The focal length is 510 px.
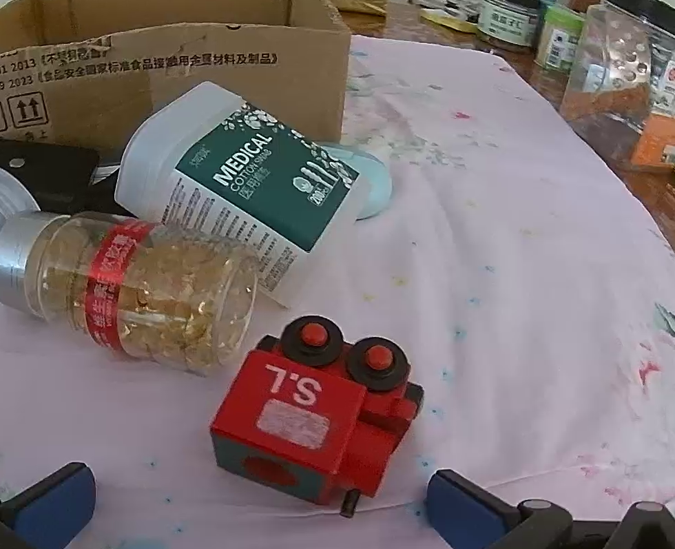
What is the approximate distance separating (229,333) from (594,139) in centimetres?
35.4

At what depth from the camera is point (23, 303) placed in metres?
0.157

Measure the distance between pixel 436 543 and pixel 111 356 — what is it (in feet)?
0.415

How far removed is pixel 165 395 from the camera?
0.524ft

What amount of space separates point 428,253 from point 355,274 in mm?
40

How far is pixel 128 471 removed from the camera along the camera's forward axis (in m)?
0.137

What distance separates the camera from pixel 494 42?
22.28 inches

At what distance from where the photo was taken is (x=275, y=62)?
0.234 m

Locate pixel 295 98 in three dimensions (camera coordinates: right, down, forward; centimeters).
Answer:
(-1.9, -8.9, 24.9)

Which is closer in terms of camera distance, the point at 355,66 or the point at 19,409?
the point at 19,409

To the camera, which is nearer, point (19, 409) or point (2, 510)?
point (2, 510)

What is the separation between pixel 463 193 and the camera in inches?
11.01

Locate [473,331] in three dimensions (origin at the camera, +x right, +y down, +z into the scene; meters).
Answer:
(0.055, 0.022, 0.201)

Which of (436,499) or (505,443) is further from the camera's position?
(505,443)

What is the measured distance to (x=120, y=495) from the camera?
131mm

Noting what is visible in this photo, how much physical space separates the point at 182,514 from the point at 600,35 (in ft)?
1.466

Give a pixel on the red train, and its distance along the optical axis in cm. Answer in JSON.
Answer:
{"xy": [315, 421], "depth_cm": 13.1}

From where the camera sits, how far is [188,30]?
214 mm
